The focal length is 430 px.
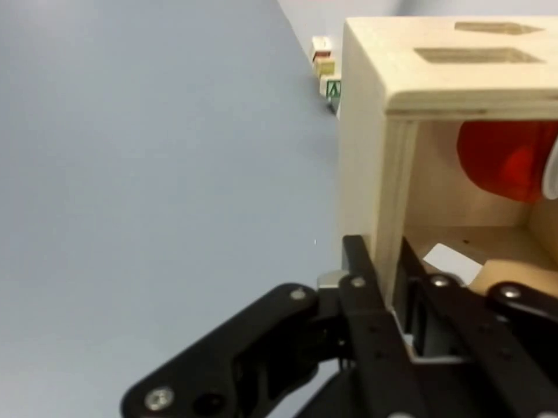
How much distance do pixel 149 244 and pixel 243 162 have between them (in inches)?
8.34

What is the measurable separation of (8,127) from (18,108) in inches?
1.77

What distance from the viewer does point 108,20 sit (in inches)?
34.82

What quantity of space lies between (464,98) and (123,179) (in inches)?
24.15

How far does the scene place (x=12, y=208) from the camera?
596 mm

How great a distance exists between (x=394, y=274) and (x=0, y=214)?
60.7 centimetres

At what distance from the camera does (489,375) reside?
8.1cm

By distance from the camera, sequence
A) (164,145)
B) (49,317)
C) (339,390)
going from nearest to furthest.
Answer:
(339,390) → (49,317) → (164,145)

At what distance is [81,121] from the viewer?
0.711m

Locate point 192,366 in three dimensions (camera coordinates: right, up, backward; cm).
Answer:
(-1.9, -3.4, -9.3)

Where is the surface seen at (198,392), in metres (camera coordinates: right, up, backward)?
(-0.016, -0.037, -0.086)

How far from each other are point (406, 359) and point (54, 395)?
47.2 centimetres

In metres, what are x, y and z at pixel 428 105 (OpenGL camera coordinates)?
(0.038, 0.026, -0.106)

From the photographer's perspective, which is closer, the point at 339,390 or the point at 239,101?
the point at 339,390

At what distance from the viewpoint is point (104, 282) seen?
1.748 feet

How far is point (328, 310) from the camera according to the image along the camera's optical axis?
0.122 meters

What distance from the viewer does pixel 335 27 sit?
0.762 metres

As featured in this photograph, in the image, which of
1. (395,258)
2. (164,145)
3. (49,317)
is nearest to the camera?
(395,258)

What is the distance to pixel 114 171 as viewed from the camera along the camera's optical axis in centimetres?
65.8

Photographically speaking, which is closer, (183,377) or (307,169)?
(183,377)

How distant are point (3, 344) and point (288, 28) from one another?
81.6 centimetres

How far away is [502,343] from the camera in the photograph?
9.0 centimetres

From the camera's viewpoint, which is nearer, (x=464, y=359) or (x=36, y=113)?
(x=464, y=359)
